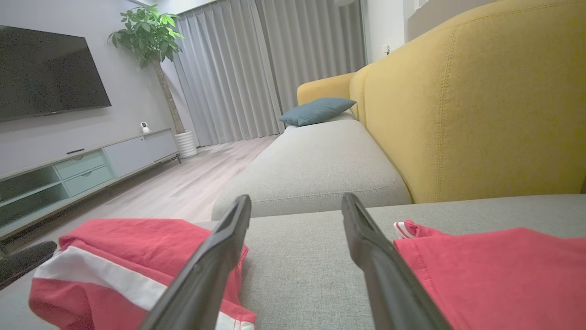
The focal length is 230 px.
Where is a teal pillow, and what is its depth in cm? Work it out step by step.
Pixel: (316, 111)
Opposite edges: (285, 122), (350, 99)
Size in the image = √((350 − 285)² + (122 − 99)²) = 69 px
Physical size ≈ 51.7 cm
Depth = focal length × physical size / size in the image = 230 × 51.7 / 69 = 172.3 cm
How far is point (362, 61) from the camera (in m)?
3.276
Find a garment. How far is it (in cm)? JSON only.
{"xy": [100, 284], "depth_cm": 17.9}
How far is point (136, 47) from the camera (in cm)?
282.7
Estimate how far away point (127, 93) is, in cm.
275.6
